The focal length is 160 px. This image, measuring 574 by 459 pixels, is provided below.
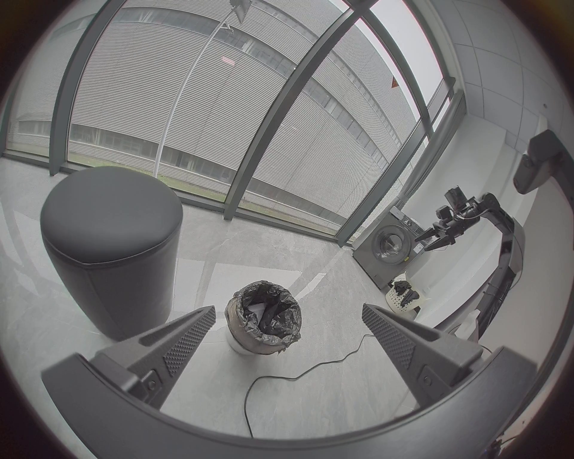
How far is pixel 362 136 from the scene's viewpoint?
3.905 feet

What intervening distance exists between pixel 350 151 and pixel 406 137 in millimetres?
868

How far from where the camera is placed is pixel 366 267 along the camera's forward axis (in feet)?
5.726

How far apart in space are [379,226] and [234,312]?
1845 millimetres

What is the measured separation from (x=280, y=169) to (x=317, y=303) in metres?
0.995

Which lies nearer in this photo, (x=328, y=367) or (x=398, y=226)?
(x=328, y=367)

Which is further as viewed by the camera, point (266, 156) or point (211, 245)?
point (266, 156)

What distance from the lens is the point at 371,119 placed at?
3.569ft

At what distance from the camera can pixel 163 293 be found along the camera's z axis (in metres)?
0.312

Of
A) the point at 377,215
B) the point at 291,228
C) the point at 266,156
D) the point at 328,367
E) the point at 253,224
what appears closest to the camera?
the point at 328,367

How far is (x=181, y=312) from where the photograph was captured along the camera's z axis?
0.496 m

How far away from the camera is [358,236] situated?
198.1 centimetres

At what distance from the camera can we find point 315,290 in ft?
3.417

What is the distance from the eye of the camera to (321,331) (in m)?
0.771

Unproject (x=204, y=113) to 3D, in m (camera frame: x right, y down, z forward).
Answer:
(-0.495, -0.702, 0.726)

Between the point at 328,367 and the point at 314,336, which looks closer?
the point at 328,367

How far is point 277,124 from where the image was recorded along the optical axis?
865mm

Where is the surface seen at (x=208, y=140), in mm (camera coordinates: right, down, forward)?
(-500, -575, 838)

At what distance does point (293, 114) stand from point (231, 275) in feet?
3.578

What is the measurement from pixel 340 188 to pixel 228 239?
118.4cm

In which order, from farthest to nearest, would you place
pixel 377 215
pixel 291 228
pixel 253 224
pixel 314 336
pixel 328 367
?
pixel 377 215 > pixel 291 228 > pixel 253 224 > pixel 314 336 > pixel 328 367

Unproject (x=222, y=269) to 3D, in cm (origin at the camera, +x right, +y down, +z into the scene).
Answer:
(-34.0, 20.8, 77.0)

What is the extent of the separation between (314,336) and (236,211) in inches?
39.98
